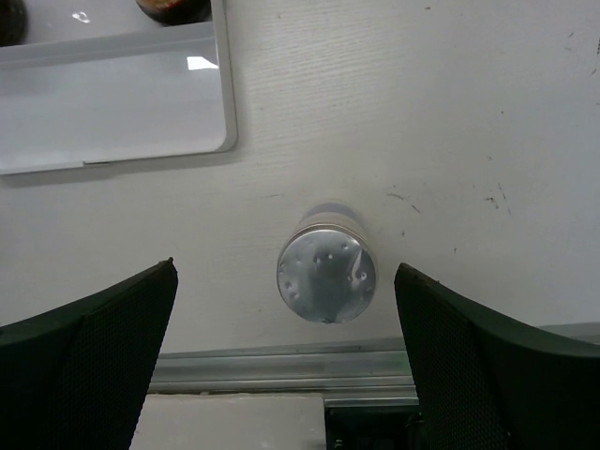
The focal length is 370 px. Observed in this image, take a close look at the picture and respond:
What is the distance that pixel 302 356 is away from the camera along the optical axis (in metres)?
0.386

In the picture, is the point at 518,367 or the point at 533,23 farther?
the point at 533,23

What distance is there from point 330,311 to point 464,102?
0.231 metres

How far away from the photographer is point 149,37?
0.326 meters

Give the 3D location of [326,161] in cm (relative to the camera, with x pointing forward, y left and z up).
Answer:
(34.1, -2.4, 6.4)

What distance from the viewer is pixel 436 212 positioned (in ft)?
1.115

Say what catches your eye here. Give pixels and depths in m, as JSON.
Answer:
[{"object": "silver-topped pale cylindrical shaker", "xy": [327, 276], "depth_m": 0.204}]

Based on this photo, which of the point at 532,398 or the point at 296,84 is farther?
the point at 296,84

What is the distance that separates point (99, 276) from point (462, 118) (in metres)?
0.390

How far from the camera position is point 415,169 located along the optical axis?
33.4cm

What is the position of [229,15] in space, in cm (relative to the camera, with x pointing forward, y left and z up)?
(32.4, 6.3, 19.2)

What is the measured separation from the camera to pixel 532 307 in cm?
34.8

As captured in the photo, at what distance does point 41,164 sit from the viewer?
35.9 cm

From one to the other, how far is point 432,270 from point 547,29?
22.6 cm

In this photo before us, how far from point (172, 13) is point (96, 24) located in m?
0.094

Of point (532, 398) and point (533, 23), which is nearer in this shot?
point (532, 398)

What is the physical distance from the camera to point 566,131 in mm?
316

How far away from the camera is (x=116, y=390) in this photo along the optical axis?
10.2cm
